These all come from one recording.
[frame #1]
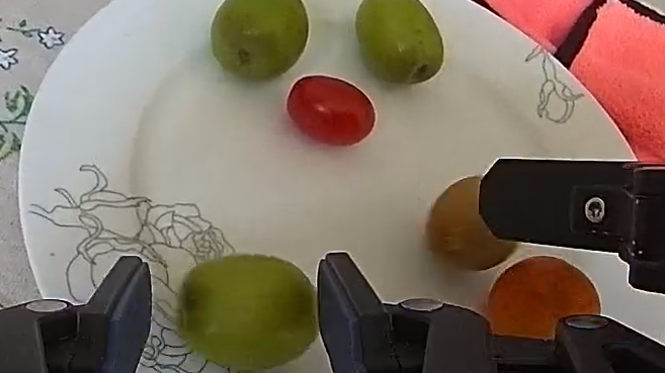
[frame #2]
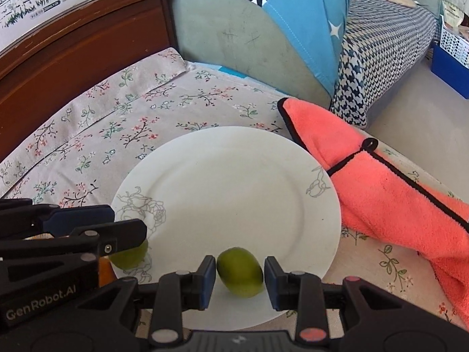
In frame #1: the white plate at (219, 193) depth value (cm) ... 21.7
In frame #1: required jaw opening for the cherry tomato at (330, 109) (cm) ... 2.8
